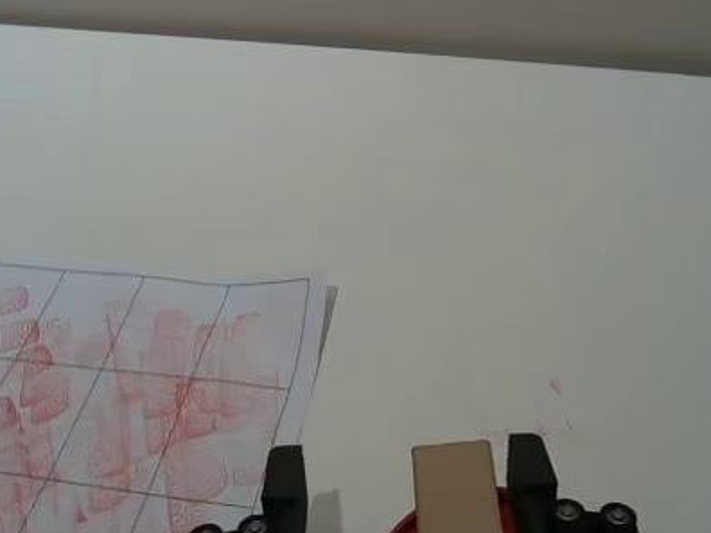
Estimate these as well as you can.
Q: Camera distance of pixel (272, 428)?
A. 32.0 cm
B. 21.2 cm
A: B. 21.2 cm
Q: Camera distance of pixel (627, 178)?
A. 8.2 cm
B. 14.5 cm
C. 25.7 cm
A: C. 25.7 cm
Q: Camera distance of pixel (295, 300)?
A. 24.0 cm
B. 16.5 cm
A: A. 24.0 cm
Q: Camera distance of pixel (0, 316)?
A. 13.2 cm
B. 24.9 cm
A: B. 24.9 cm
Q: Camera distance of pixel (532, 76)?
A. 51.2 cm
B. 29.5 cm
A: B. 29.5 cm
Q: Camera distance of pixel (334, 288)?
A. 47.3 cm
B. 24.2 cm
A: B. 24.2 cm
